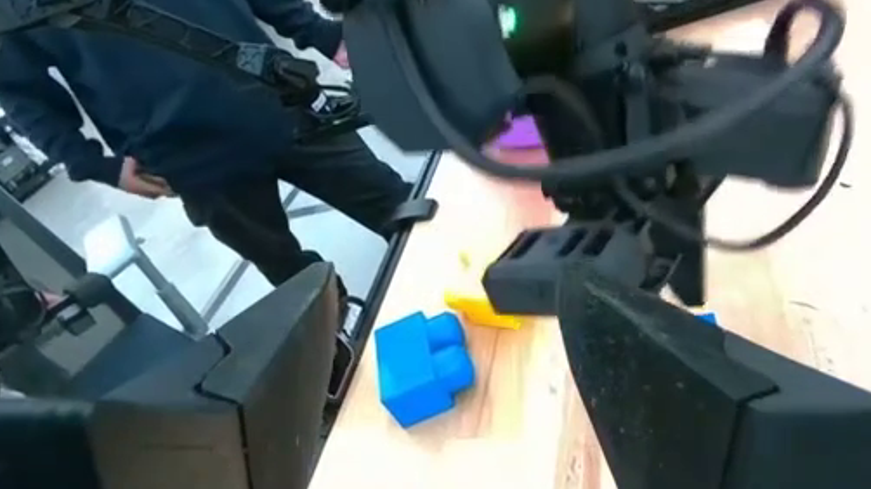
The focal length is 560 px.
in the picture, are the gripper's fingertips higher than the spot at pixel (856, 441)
yes
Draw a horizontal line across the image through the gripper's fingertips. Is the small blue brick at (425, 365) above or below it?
below
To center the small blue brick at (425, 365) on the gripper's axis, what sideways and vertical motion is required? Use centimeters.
right: 1.1 cm and down: 17.1 cm
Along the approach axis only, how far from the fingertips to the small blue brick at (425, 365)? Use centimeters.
19.5 cm
